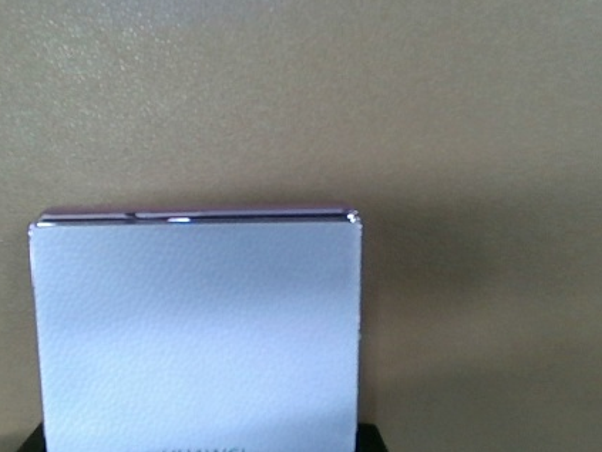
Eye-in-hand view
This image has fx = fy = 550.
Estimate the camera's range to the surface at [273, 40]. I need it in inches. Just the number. 5.2
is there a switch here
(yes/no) no
